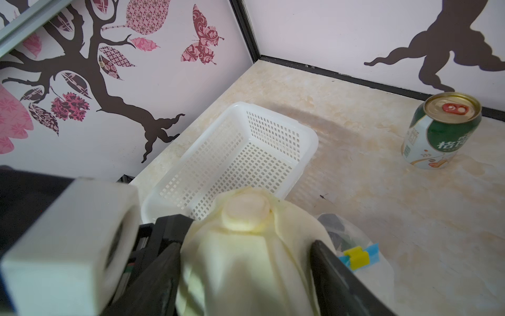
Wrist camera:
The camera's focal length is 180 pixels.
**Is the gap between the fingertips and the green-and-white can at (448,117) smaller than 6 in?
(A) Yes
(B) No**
(B) No

